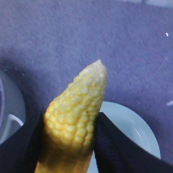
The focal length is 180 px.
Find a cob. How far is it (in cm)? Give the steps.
Pixel: (76, 104)
Endpoints: (46, 112), (95, 121)
Apparent size = √((95 - 46)² + (121 - 112)²) = 50 px
True size ≈ 3.0 cm
Depth = focal length × true size / apparent size = 180 × 3.0 / 50 = 10.8 cm
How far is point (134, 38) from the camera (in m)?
0.449
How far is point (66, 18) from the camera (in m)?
0.473
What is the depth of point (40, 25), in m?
0.463
